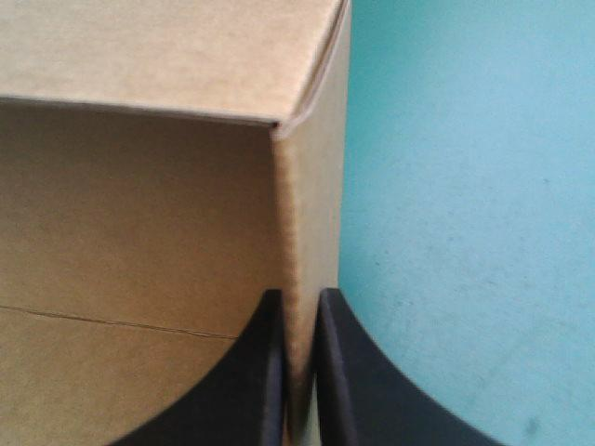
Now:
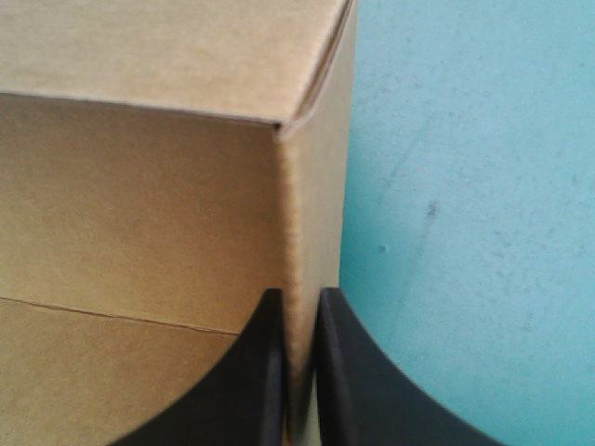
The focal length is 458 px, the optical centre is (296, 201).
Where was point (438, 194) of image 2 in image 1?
[540, 404]
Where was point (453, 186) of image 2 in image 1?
[557, 398]
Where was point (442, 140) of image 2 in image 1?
[547, 343]
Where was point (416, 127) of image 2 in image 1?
[519, 322]
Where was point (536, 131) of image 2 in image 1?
out of view
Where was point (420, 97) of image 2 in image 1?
[526, 291]
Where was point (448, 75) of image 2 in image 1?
[558, 276]
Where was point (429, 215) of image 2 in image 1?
[527, 426]
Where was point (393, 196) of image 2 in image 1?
[487, 394]
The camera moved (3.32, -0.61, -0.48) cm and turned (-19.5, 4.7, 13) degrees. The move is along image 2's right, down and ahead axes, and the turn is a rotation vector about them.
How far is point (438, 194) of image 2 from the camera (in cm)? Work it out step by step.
Match in image 1: (540, 404)
Lens distortion: small
Corrected for the turn = (540, 404) rotated by (19.5, -4.7, -13) degrees = (498, 185)
Disparity in x = 498 - 438 = 60 px
Pixels from centre = 498 - 296 = 202 px
Depth = (focal length * move right - pixels from centre * move ahead) / disparity = (458 * 3.32 - 202 * (-0.48)) / 60 = (1520.56 - (-96.96)) / 60 = 1617.52 / 60 = 27.0 cm
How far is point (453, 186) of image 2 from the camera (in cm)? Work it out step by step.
Match in image 1: (557, 398)
Lens distortion: small
Corrected for the turn = (557, 398) rotated by (19.5, -4.7, -13) degrees = (513, 176)
Disparity in x = 513 - 453 = 60 px
Pixels from centre = 513 - 296 = 217 px
Depth = (focal length * move right - pixels from centre * move ahead) / disparity = (458 * 3.32 - 217 * (-0.48)) / 60 = (1520.56 - (-104.16)) / 60 = 1624.72 / 60 = 27.1 cm
